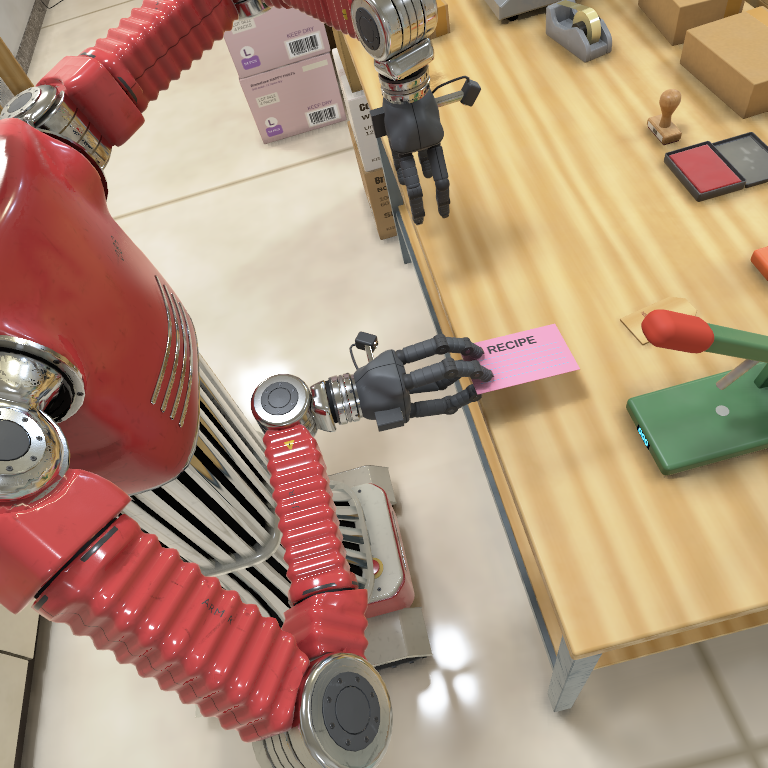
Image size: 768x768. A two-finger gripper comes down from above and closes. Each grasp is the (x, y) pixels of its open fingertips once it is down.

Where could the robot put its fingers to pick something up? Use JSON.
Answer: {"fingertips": [[652, 113], [682, 104]]}

